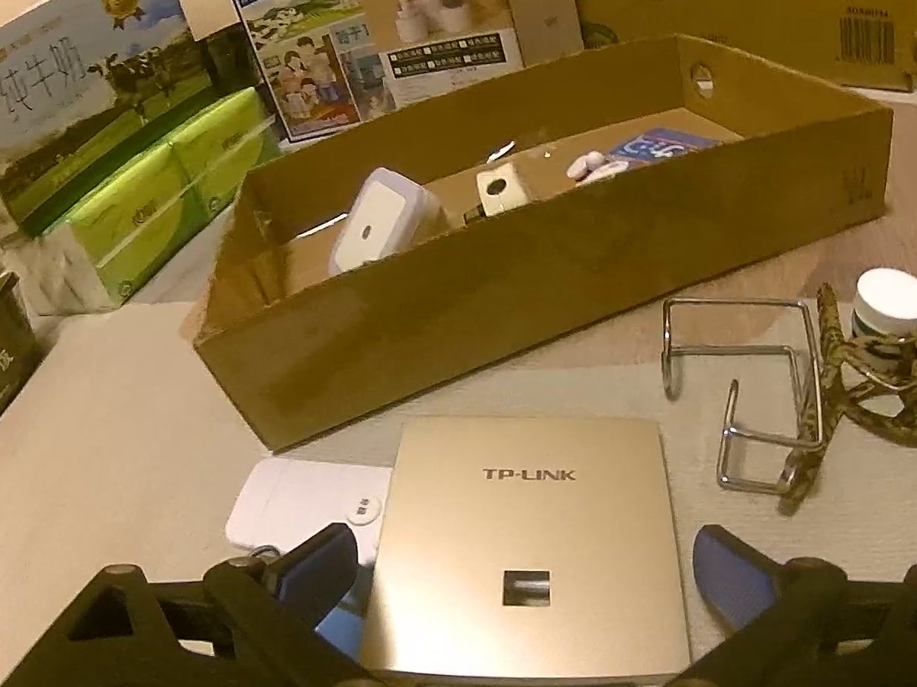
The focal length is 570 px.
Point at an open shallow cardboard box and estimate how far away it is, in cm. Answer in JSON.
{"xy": [542, 276], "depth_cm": 21.4}
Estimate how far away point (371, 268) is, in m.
0.189
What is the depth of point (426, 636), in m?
0.136
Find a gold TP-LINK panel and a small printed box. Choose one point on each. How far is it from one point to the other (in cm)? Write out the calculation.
Gold TP-LINK panel: pixel (527, 520), depth ≈ 16.1 cm
Small printed box: pixel (451, 9), depth ≈ 35.7 cm
Offset across the image ≈ 33.1 cm
Depth offset = 35.7 − 16.1 = 19.6 cm
Distance = √(offset across the image² + depth offset²) = √(33.1² + 19.6²) = 38.5 cm
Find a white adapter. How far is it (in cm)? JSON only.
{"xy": [374, 230], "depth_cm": 25.9}
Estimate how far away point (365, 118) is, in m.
0.543
